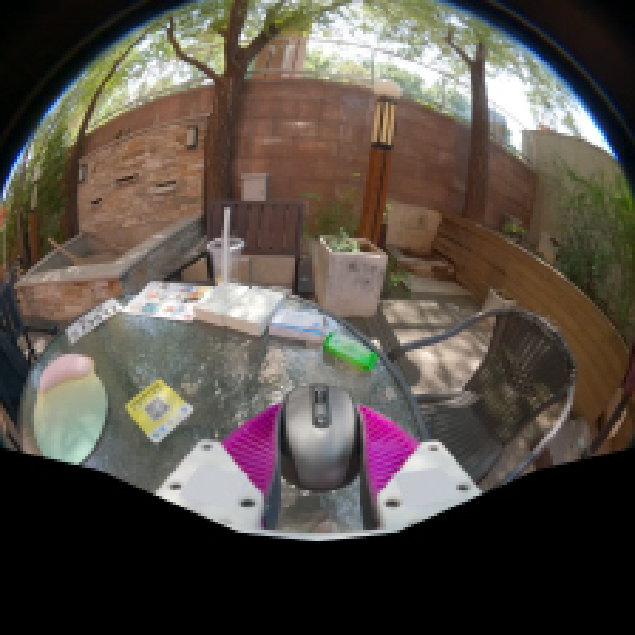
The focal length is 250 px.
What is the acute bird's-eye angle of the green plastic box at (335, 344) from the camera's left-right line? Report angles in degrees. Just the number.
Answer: 29
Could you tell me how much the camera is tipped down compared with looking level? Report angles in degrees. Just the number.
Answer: 33
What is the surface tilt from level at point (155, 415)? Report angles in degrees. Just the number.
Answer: 1
